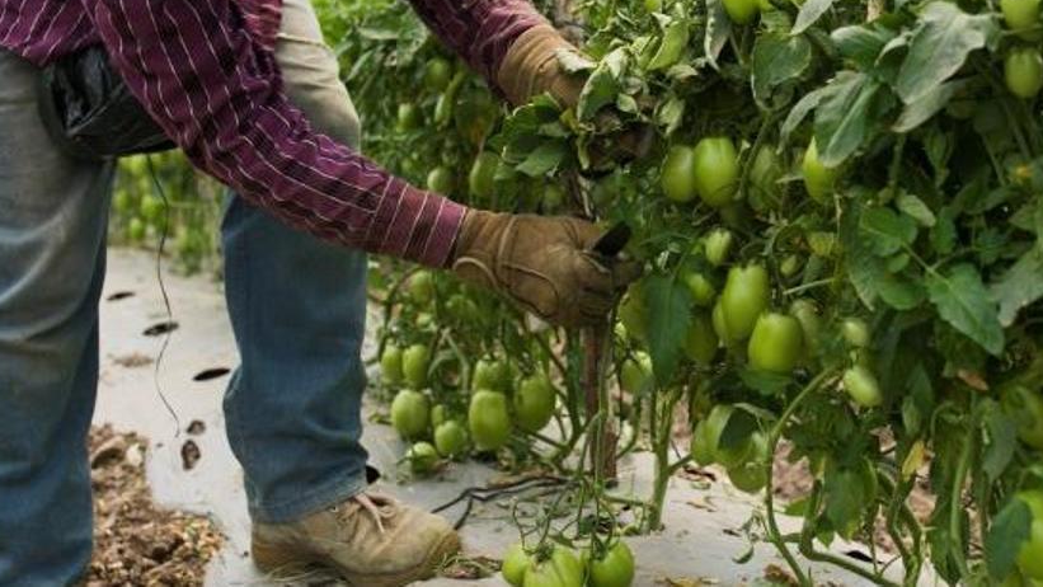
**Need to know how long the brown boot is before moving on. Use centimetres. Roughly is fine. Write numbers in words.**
twenty-four centimetres

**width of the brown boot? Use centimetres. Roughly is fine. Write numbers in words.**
eleven centimetres

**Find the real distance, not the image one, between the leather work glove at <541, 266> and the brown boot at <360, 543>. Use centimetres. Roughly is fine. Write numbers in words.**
fifty-four centimetres

